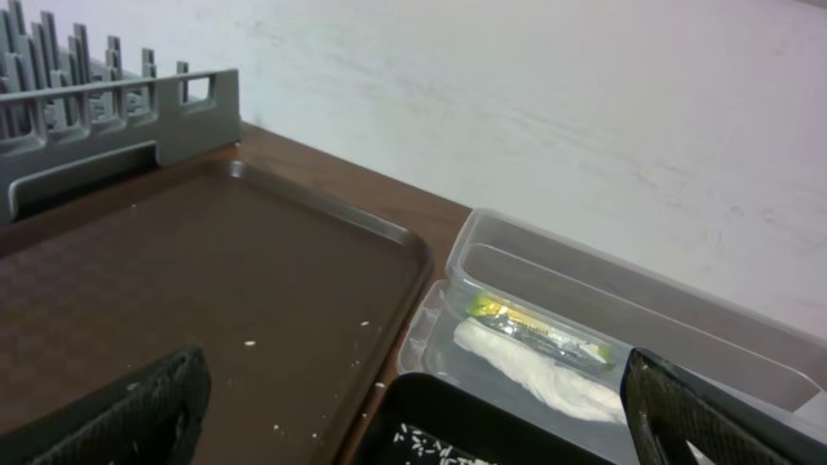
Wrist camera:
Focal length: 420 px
axial distance tip to the dark brown tray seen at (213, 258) (inches) = 10
the dark brown tray lateral side vs the fingertips = left
